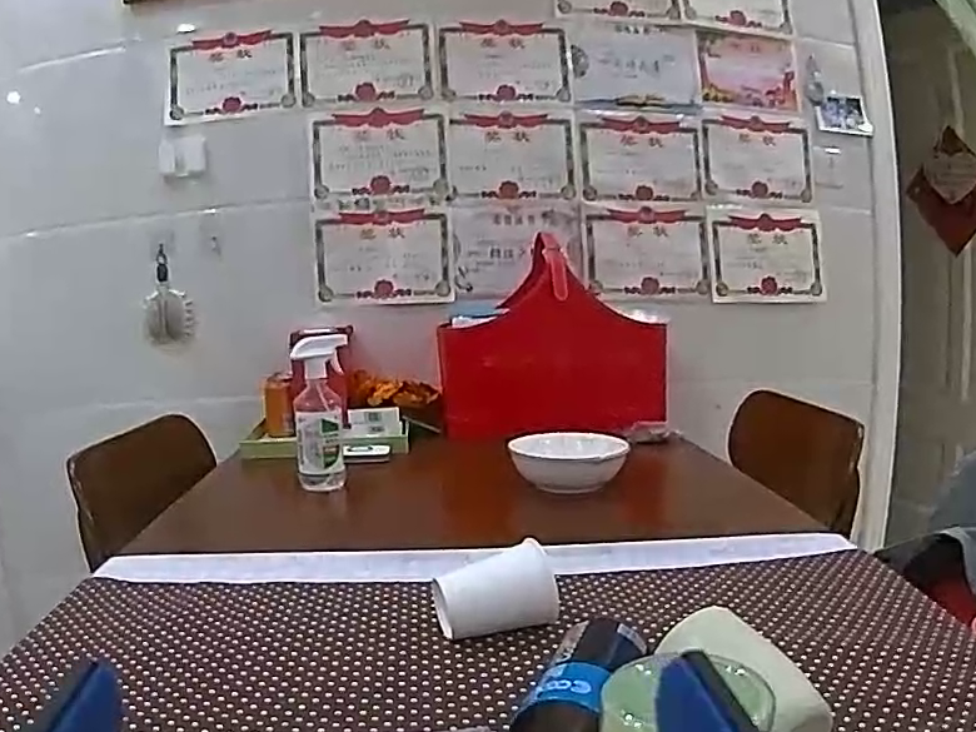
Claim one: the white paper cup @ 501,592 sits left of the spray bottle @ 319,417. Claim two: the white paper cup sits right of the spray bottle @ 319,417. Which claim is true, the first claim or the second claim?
the second claim
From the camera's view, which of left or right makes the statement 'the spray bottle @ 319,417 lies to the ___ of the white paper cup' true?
left
